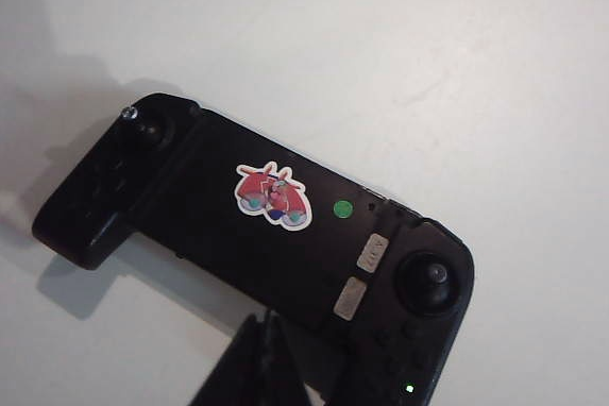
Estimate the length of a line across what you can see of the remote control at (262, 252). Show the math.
Real span ≈ 21.0 cm
Edges: (79, 161), (451, 347)
Span in the image = √((451 − 79)² + (347 − 161)²) = 416 px
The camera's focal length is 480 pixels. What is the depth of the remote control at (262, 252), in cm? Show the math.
Distance from the camera = focal length × real span / span in the image = 480 × 21.0 / 416 = 24.2 cm
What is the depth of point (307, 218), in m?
0.255
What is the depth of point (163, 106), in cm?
27.6
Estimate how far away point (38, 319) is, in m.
0.277
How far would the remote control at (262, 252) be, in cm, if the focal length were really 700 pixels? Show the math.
Distance from the camera = focal length × real span / span in the image = 700 × 21.0 / 416 = 35.3 cm
